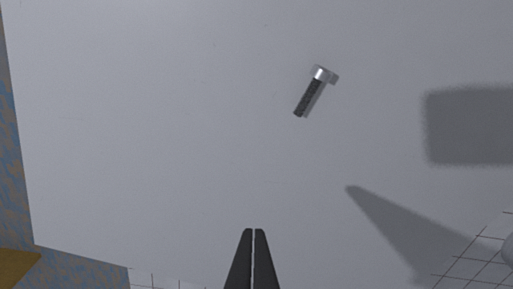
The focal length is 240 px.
Euclidean distance to the bolt from fingertips (metres): 0.113
Euclidean distance to the spot at [417, 169] from fingertips (metres): 0.182
Euclidean distance to the spot at [364, 275] from fingertips (metres): 0.254
Euclidean distance to the spot at [464, 75] from fingertips (metres): 0.188
